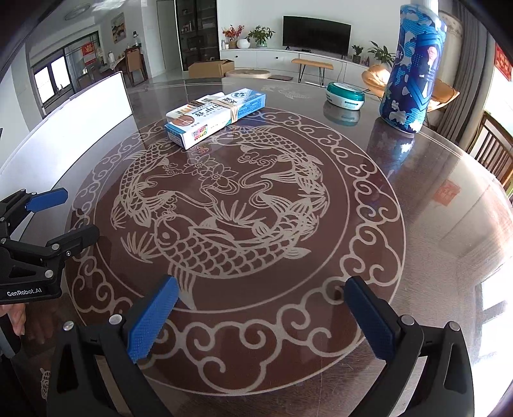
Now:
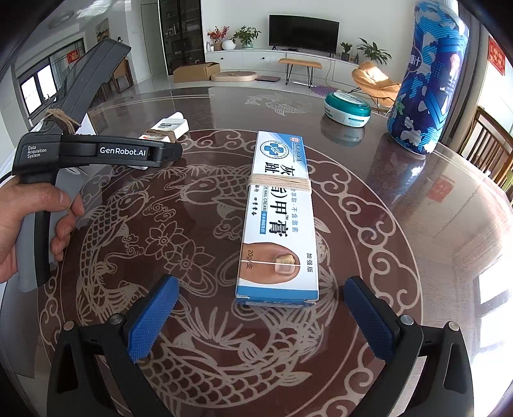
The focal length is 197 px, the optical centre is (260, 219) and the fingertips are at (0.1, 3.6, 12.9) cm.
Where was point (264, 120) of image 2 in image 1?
[276, 101]
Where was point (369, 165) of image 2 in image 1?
[365, 144]
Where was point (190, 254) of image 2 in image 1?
[219, 171]
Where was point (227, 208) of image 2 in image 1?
[248, 147]
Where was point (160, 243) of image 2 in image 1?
[196, 166]
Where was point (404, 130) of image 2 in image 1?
[391, 111]
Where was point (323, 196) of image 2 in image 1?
[320, 146]
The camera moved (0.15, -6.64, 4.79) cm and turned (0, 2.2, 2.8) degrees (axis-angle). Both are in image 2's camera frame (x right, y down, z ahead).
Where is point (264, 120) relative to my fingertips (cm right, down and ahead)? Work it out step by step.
Match in image 1: (276, 101)
Lens distortion: too large to triangulate
Estimated depth ≈ 24.1 cm
Right of the camera ≈ 0.6 cm
Down from the camera ≈ -13.3 cm
From the fingertips = (right, down, depth) - fingertips = (0.6, -13.3, 24.1) - (0.1, 3.6, 12.9) = (0.5, -16.9, 11.2) cm
Would closing now pinch that exact spot? no
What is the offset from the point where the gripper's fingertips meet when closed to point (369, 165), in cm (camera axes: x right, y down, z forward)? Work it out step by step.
Match in image 1: (365, 144)
Lens distortion: too large to triangulate
Estimated depth ≈ 18.8 cm
Right of the camera ≈ 12.0 cm
Down from the camera ≈ -6.0 cm
From the fingertips = (right, down, depth) - fingertips = (12.0, -6.0, 18.8) - (0.1, 3.6, 12.9) = (11.9, -9.6, 5.9) cm
Would closing now pinch that exact spot? no
